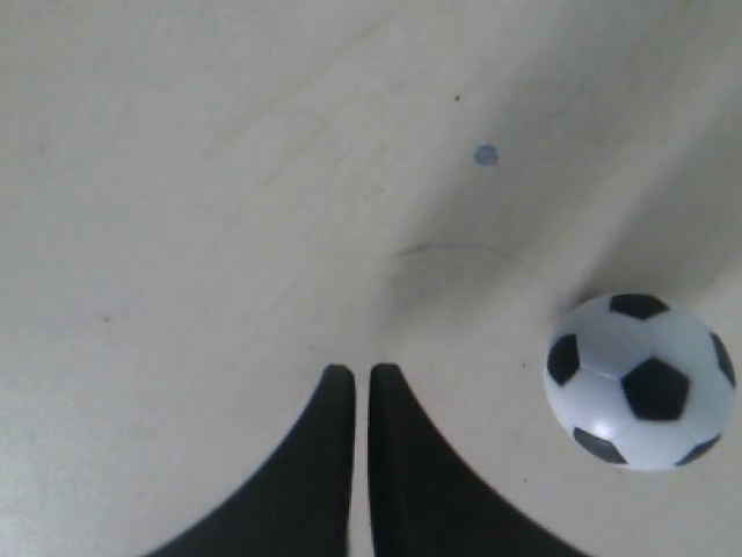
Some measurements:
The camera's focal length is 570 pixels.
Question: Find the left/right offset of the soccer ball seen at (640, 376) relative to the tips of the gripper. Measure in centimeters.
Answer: right: 4.9

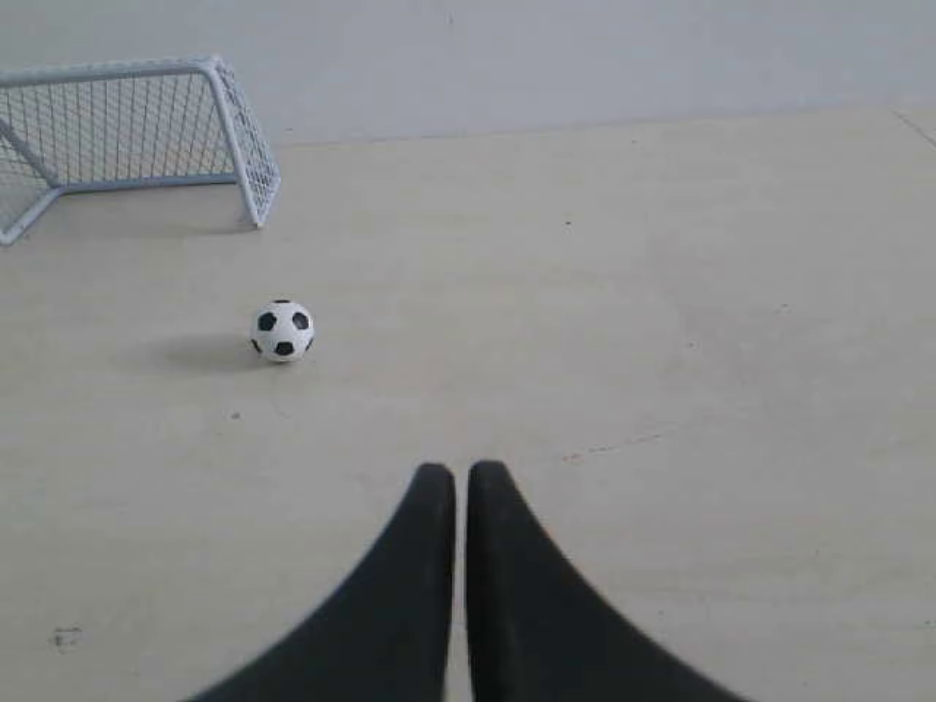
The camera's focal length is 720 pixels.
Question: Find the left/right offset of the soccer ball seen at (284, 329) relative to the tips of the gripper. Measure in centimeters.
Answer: left: 9.7

